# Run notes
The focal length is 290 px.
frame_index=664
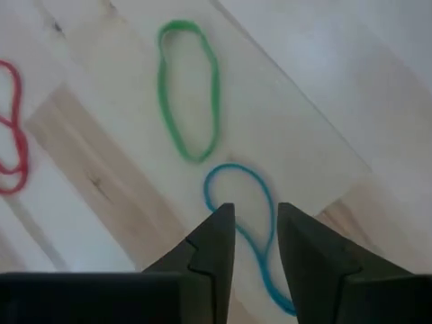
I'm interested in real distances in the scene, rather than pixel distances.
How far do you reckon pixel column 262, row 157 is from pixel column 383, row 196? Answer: Roughly 6.4 centimetres
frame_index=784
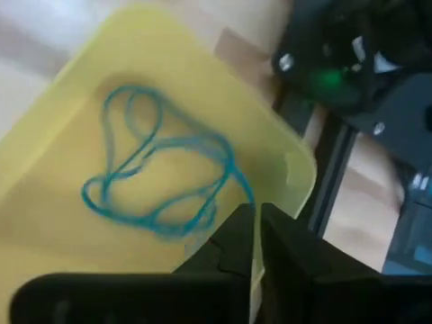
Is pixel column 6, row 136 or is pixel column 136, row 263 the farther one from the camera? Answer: Pixel column 136, row 263
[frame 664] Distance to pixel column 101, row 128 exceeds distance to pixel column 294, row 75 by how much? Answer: Roughly 2.4 centimetres
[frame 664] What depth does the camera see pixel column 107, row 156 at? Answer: Roughly 17.3 centimetres
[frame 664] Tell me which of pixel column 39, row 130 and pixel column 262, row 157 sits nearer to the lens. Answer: Pixel column 262, row 157
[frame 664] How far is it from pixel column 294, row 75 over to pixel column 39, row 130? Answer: Roughly 15.4 centimetres
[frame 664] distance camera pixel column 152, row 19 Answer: Roughly 16.3 centimetres
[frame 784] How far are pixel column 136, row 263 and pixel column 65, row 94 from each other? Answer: Roughly 11.0 centimetres
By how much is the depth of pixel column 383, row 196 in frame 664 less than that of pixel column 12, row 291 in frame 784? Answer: 2.2 centimetres
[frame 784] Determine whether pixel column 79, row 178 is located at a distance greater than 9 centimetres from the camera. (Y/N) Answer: Y
